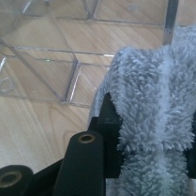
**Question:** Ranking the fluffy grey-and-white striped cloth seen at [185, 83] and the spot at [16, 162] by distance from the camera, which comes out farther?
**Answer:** The spot at [16, 162]

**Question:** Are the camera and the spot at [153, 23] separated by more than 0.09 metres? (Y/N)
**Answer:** Y

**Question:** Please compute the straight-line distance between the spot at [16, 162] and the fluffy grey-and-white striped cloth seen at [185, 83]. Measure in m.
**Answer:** About 0.149 metres

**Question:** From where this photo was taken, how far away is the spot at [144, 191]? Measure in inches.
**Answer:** About 2.7 inches

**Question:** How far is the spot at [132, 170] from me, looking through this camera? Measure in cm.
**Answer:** About 7.2 centimetres

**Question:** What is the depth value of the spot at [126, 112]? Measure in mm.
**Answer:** About 76 millimetres

